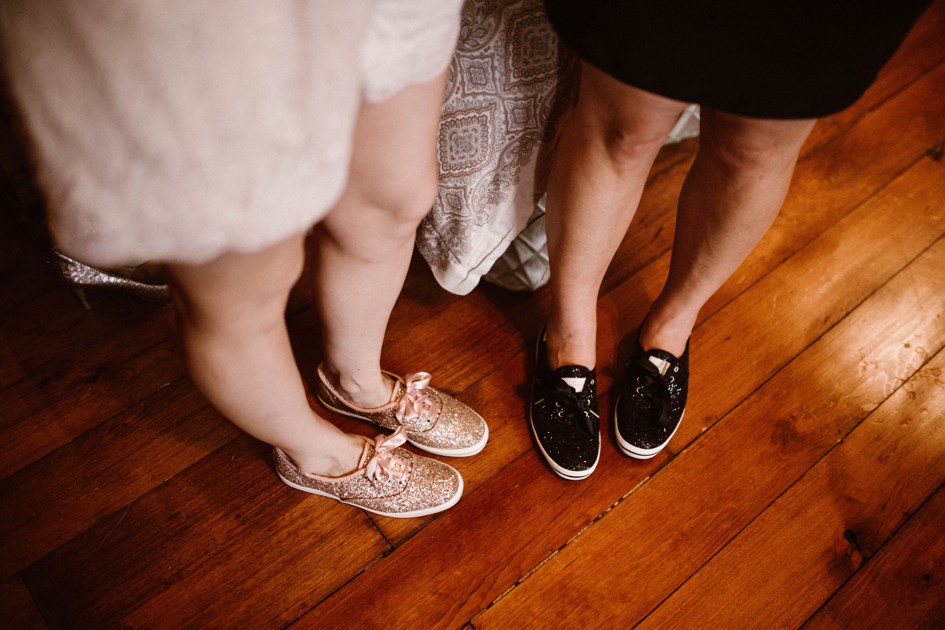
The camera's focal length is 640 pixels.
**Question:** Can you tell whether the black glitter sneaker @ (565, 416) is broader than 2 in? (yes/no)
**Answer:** Yes

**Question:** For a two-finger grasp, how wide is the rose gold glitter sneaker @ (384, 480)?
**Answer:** roughly 3.9 in

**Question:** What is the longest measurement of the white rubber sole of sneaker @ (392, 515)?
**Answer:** That's around 9.1 in.

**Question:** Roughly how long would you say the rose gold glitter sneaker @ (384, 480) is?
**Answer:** About 9.3 in, I think.

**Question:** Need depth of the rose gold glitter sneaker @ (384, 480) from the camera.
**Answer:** The depth is 31.6 in.

